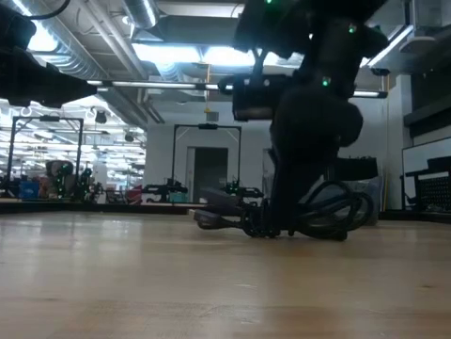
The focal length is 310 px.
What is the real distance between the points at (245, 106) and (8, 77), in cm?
27.1
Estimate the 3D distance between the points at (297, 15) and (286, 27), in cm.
1.5
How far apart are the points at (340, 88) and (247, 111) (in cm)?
9.2
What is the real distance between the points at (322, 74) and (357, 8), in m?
0.084
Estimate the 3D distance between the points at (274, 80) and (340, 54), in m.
0.067
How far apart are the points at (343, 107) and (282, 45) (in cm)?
11.6
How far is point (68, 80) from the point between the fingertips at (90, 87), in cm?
3.0
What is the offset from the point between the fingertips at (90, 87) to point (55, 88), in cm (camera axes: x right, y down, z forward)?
-2.9, 1.0, -2.9
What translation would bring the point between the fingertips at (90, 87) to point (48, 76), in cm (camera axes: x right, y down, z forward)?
-3.6, -0.4, -3.2
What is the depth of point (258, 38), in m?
0.301
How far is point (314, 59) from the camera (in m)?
0.298
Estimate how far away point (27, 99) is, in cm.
36.4
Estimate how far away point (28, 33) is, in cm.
40.3
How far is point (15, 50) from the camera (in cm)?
34.1
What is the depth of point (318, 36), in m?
0.304
